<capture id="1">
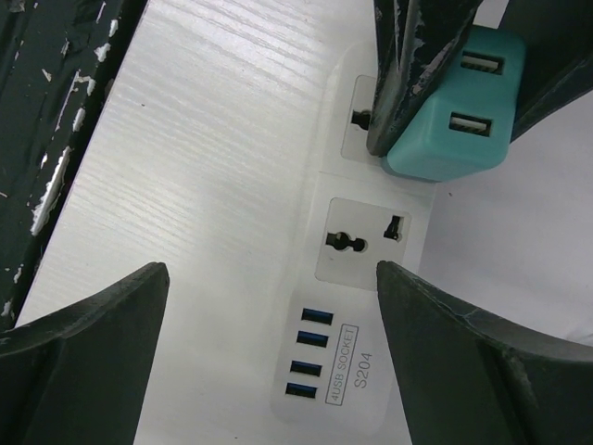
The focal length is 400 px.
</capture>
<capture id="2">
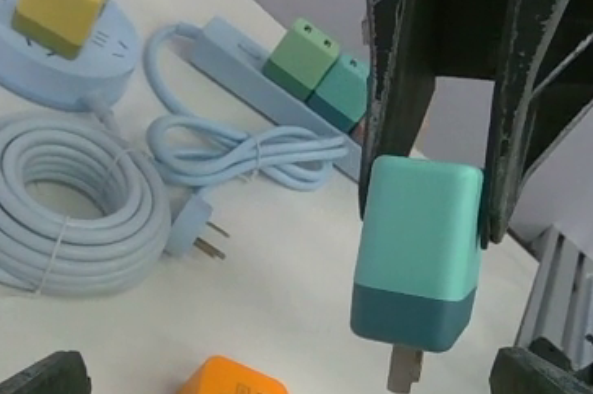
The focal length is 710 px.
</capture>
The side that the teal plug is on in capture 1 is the right.
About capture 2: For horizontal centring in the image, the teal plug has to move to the left.
